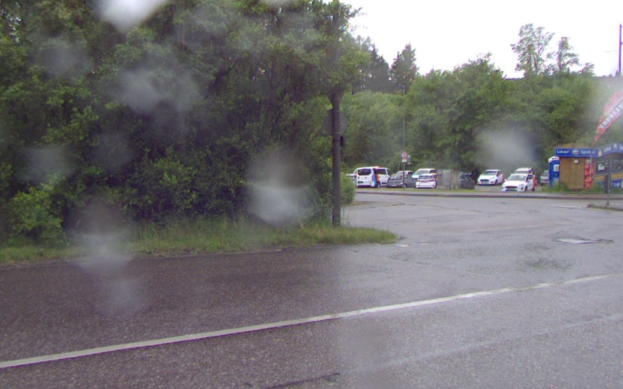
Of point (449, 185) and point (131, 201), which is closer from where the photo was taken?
point (131, 201)

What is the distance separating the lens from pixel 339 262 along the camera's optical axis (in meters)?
9.16

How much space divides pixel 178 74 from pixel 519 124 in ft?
186

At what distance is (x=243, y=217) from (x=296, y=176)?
1.57 m

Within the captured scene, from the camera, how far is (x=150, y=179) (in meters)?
11.4

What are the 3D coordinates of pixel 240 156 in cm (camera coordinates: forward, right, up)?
(1362, -166, 85)

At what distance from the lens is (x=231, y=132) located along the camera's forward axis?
12.0 meters

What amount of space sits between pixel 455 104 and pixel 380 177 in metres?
17.5

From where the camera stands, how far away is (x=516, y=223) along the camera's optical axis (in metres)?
16.7

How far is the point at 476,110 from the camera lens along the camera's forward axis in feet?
218

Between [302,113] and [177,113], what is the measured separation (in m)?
2.61

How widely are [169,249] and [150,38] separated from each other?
4.18 meters

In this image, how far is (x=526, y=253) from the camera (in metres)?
11.0

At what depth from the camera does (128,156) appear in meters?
11.9

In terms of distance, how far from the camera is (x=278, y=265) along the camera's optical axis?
1254 cm

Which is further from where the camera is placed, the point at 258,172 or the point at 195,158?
the point at 258,172

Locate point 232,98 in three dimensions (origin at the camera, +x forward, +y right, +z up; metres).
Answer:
(12.52, -1.70, 1.98)

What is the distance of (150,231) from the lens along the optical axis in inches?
417

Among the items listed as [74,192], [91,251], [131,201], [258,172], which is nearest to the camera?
[91,251]

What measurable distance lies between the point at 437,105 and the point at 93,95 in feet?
246

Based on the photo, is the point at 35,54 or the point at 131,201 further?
the point at 131,201

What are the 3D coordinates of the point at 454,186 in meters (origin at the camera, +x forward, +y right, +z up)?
(44.25, 9.94, 0.63)

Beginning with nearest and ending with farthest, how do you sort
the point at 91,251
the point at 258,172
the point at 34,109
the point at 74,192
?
1. the point at 91,251
2. the point at 34,109
3. the point at 74,192
4. the point at 258,172
